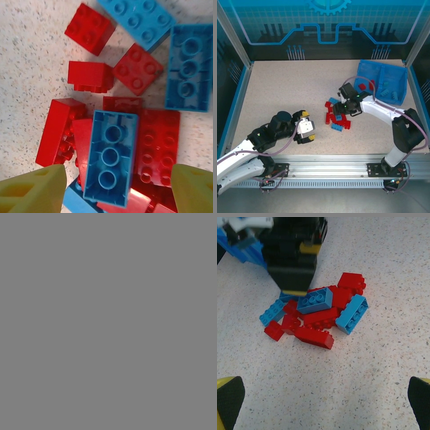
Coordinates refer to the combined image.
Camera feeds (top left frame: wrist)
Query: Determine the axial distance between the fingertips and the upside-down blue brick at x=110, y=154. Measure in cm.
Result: 3.0 centimeters
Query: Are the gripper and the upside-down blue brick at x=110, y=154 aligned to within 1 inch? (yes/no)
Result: yes
